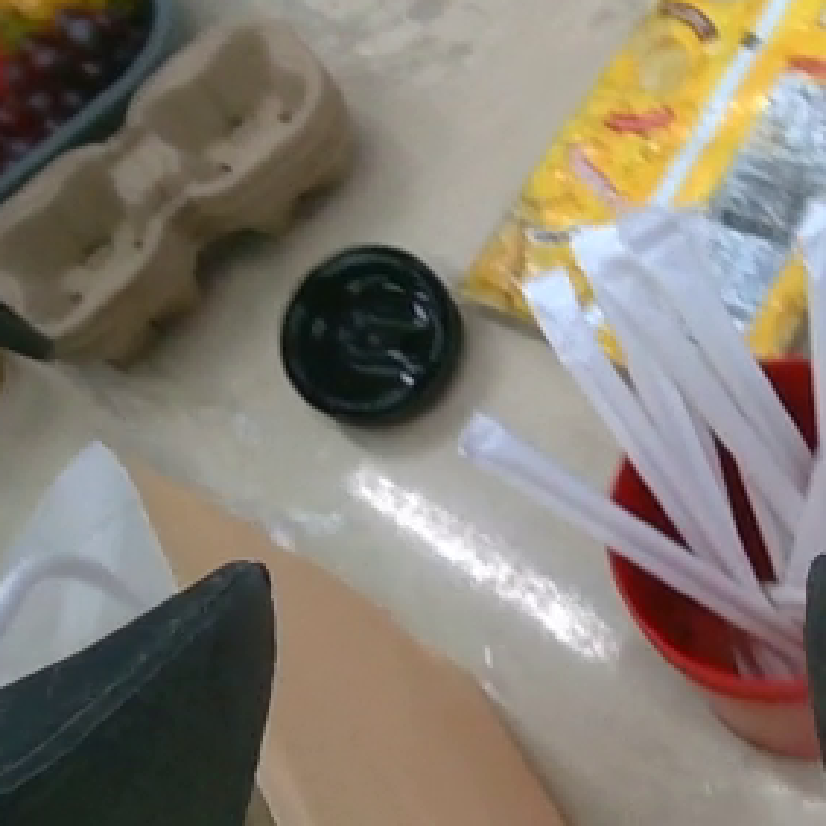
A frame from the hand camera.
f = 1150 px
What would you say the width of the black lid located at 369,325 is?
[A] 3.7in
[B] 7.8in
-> A
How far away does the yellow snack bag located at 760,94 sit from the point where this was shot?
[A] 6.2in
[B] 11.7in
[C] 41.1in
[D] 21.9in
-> D
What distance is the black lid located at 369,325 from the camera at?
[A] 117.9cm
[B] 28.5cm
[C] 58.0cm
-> C
